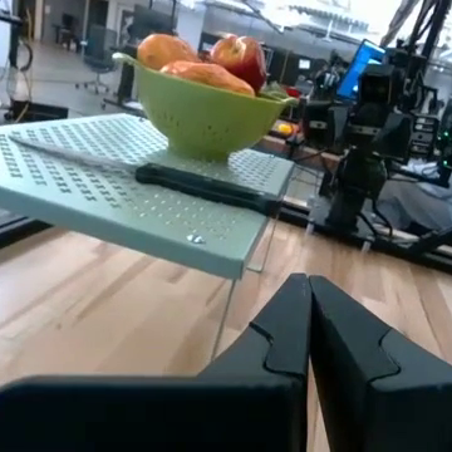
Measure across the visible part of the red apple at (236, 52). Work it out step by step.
Actual size ≈ 6.0 cm
Edge pixels: (219, 40), (265, 73)
Size in pixels = √((265 − 219)² + (73 − 40)²) = 57 px
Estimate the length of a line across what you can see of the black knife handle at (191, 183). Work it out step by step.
Actual size ≈ 10.2 cm
Edge pixels: (136, 169), (279, 207)
Size in pixels = √((279 − 136)² + (207 − 169)²) = 148 px
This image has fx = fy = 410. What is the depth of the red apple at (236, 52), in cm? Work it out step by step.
Distance from the camera = focal length × actual size / size in pixels = 410 × 6.0 / 57 = 43.2 cm
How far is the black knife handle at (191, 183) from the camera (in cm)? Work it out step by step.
Distance from the camera = focal length × actual size / size in pixels = 410 × 10.2 / 148 = 28.3 cm
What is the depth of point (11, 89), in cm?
355.5
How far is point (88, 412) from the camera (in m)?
0.04
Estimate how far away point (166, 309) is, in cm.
40.7
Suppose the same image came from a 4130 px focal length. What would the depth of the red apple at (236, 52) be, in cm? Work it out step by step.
Distance from the camera = focal length × actual size / size in pixels = 4130 × 6.0 / 57 = 434.7 cm
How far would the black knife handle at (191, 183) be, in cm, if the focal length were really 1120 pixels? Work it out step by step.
Distance from the camera = focal length × actual size / size in pixels = 1120 × 10.2 / 148 = 77.2 cm
